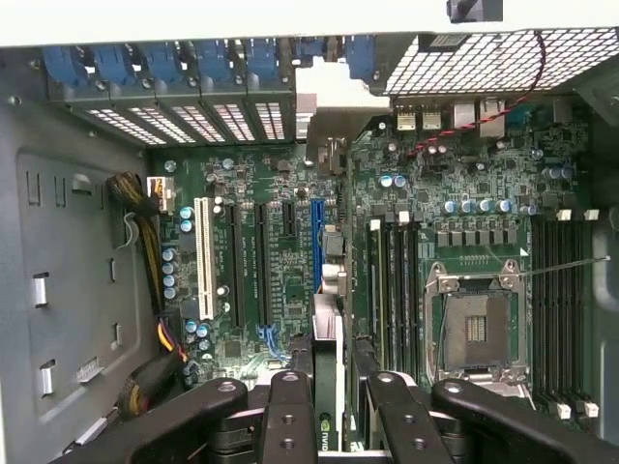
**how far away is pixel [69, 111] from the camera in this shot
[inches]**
7.0 inches.

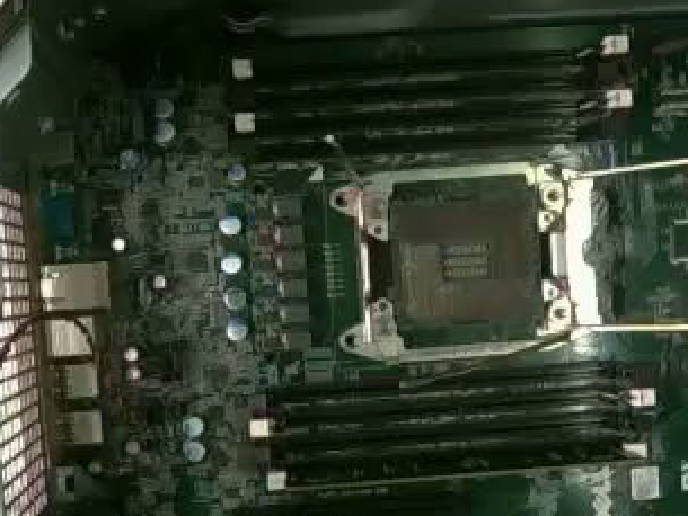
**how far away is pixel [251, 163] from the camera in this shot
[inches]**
13.8 inches.

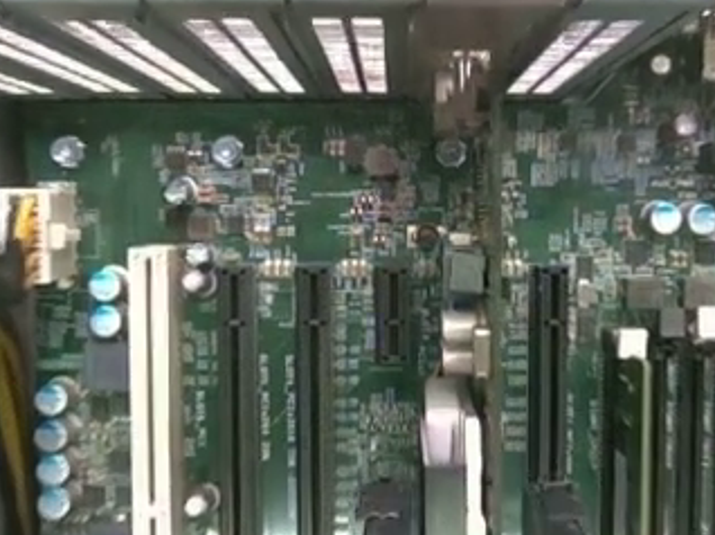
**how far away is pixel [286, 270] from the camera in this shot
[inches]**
9.2 inches.

